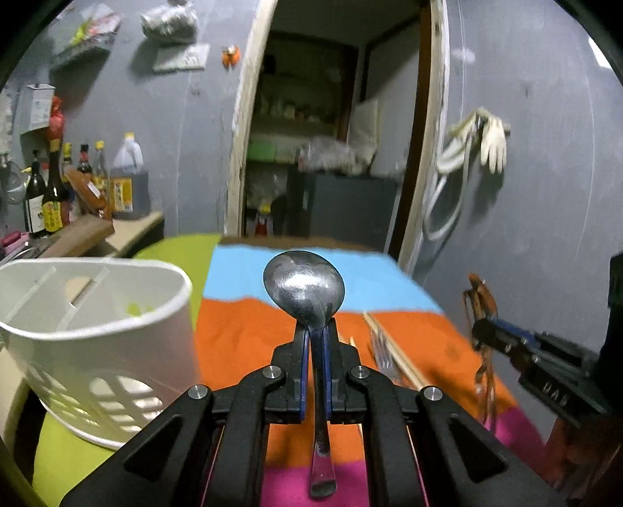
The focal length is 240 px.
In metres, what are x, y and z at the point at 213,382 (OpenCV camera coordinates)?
(-0.089, 0.106, 0.180)

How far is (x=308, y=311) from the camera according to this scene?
11.5cm

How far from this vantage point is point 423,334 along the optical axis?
0.920ft

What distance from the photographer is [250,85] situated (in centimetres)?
56.0

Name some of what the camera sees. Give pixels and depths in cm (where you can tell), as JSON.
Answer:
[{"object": "white perforated utensil holder", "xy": [97, 332]}, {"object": "fork", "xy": [380, 353], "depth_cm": 24.2}, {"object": "steel spoon", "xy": [304, 289], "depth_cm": 11.9}, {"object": "doorway", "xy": [323, 164], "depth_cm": 120.6}]

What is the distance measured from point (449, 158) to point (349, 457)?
2.931 ft

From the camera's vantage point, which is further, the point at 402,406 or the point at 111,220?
the point at 111,220

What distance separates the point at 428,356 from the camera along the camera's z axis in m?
0.245

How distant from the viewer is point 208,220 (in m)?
0.695

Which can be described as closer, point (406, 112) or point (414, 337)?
point (414, 337)

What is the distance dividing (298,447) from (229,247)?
0.343 m

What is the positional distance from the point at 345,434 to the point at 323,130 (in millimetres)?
2108

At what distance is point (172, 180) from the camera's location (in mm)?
603

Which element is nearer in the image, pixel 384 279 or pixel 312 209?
pixel 384 279

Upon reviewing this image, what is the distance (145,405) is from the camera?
8.3 centimetres

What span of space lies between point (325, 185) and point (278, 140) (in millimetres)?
1006

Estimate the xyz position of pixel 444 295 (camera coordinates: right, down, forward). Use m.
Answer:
(0.559, 0.137, 0.899)

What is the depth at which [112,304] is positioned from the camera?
0.111 meters
